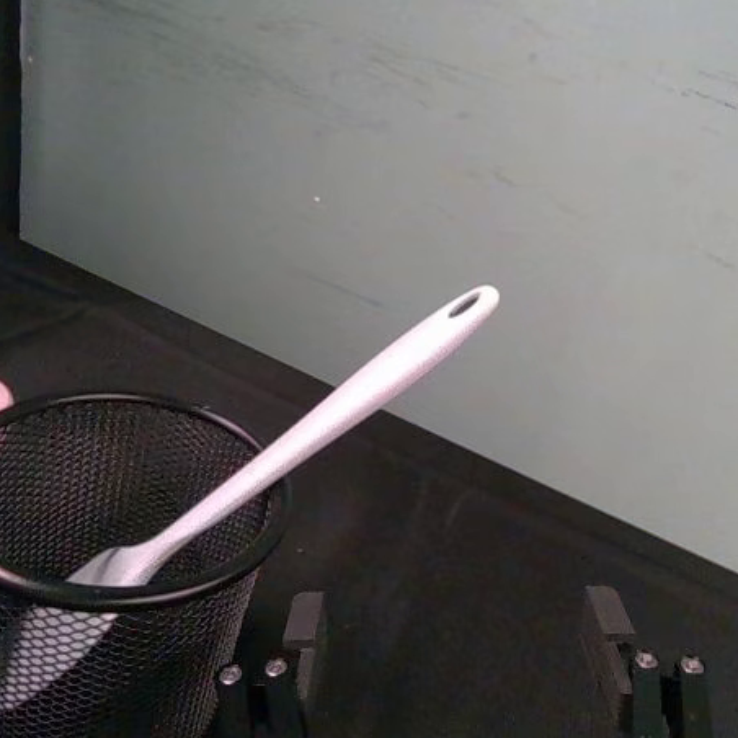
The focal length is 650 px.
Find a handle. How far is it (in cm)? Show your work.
Position in the image: (337, 412)
Edge pixels: (158, 553), (496, 290)
Span in pixels = √((496 − 158)² + (553 − 290)²) = 428 px
True span ≈ 11.3 cm
Distance from the camera = focal length × true span ÷ span in pixels = 650 × 11.3 ÷ 428 = 17.2 cm
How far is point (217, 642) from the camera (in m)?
0.179
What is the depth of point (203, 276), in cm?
81.9
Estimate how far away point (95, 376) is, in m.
0.383
